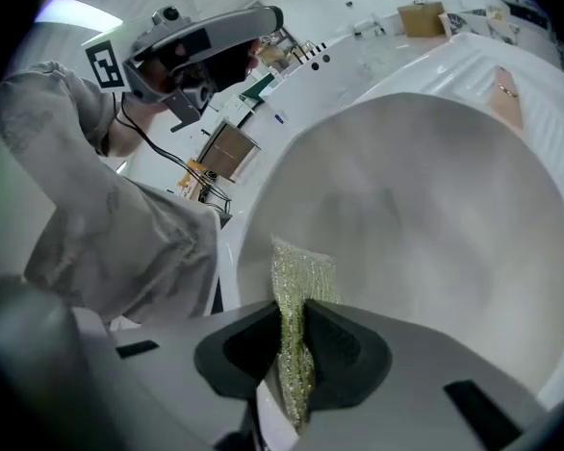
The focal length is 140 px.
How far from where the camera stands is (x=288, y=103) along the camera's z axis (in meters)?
1.64

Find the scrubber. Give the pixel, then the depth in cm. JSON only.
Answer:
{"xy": [295, 294], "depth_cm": 9.8}

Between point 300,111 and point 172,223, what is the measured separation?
86.92 inches

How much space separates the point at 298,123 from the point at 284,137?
32.2cm

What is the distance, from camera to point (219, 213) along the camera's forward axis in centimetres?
37.0

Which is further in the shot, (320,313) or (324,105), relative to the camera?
(324,105)

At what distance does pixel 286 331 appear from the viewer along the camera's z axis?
0.09 metres

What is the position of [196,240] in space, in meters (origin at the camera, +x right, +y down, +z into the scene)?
(-0.180, 0.031, 0.286)

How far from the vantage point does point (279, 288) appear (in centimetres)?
9.9

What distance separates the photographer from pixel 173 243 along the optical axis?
0.796 ft

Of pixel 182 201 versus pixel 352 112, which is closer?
pixel 352 112

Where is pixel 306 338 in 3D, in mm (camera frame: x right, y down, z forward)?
(16, 81, 88)

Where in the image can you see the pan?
[417,226]

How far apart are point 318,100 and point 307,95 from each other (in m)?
0.16

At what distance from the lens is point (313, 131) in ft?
0.39

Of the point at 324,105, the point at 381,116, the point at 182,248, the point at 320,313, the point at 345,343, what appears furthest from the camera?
the point at 324,105

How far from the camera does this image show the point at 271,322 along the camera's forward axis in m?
0.08

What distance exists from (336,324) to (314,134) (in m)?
0.15

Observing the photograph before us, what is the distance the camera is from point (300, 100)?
5.276ft
